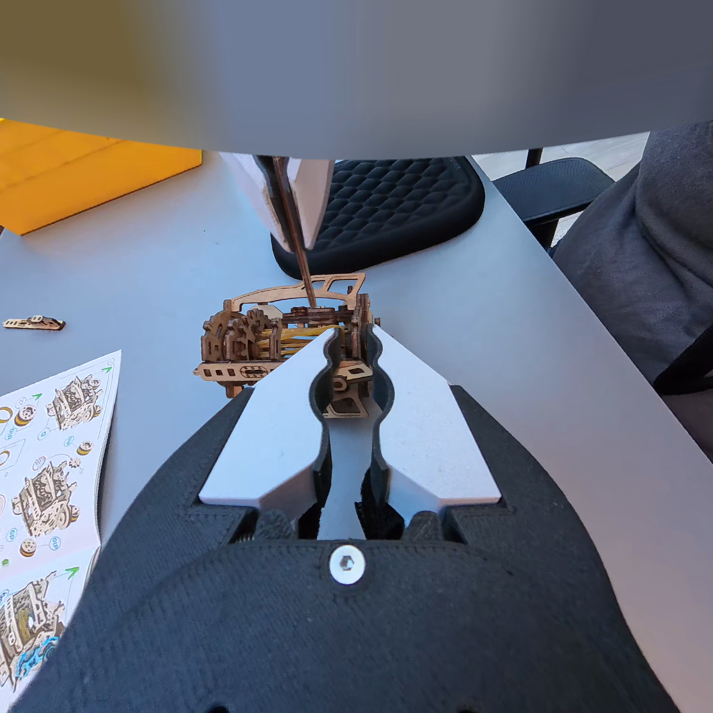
Operator: Could you check if pixel (3, 481) is closer to the camera than 10 cm? True or false?
Robot: False.
Operator: depth of pixel (593, 413)
In cm, please.
Robot: 16.6 cm.
Operator: Can you tell how far pixel (256, 707) is from the camera, in cm?
Robot: 3.7 cm.
Operator: Please determine how far apart pixel (603, 468) and pixel (578, 202) are. In cm, please.
Robot: 37.2 cm.
